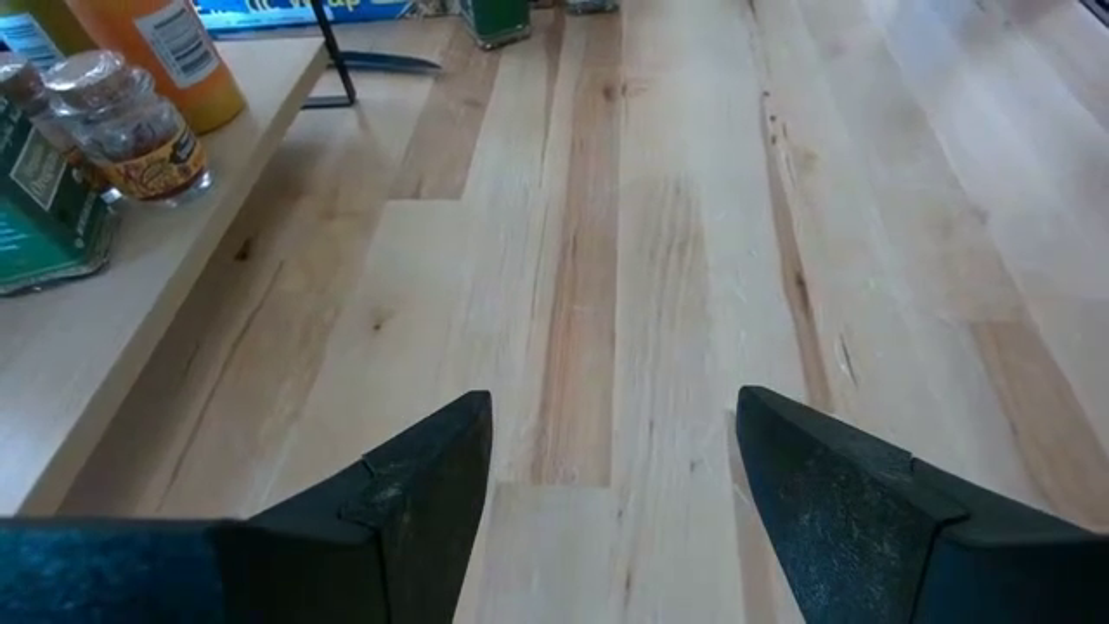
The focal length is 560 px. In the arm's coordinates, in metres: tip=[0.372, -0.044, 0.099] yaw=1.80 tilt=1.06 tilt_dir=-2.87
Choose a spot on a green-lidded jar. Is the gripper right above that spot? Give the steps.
Green-lidded jar: pixel (498, 26)
Spot straight below the gripper: (612, 575)
Error right in the image ≈ -0.061 m
Error up in the image ≈ 0.365 m
Image right, in the arm's axes = (cos(yaw), sin(yaw)) = (cos(1.80), sin(1.80)) = (-0.227, 0.974)
Image up, in the arm's axes = (-sin(yaw), cos(yaw)) = (-0.974, -0.227)
Move = error right * image right + error up * image up = -0.061 * (-0.227, 0.974) + 0.365 * (-0.974, -0.227) = (-0.342, -0.142) m
Goal = tip + move = (0.372, -0.044) + (-0.342, -0.142) = (0.030, -0.186) m
Distance to move = sqrt((-0.342)^2 + (-0.142)^2) = 0.370 m
Lined up (within 0.02 m)? 0.370 >= 0.02, so no
